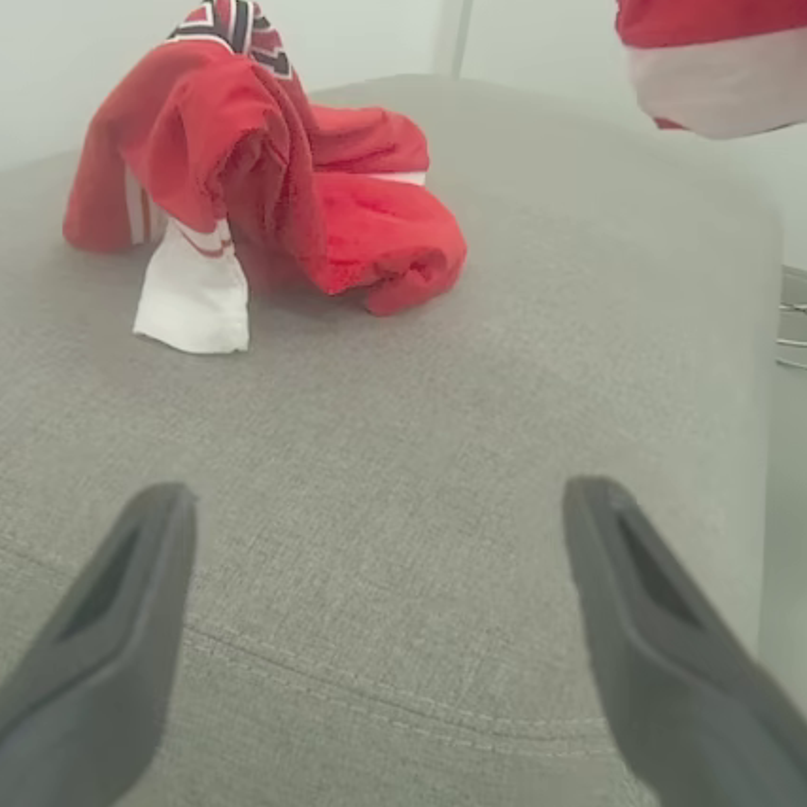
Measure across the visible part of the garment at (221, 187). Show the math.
Physical span ≈ 15.3 cm
Opposite edges: (105, 100), (389, 313)
Apparent span = √((389 − 105)² + (313 − 100)²) = 355 px
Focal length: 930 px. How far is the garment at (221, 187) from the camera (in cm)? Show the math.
Distance = focal length × physical span ÷ apparent span = 930 × 15.3 ÷ 355 = 40.1 cm
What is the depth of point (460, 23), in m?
1.52
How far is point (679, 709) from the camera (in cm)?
7.8
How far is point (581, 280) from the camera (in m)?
0.53
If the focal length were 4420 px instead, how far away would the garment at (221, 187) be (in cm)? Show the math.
Distance = focal length × physical span ÷ apparent span = 4420 × 15.3 ÷ 355 = 190.5 cm
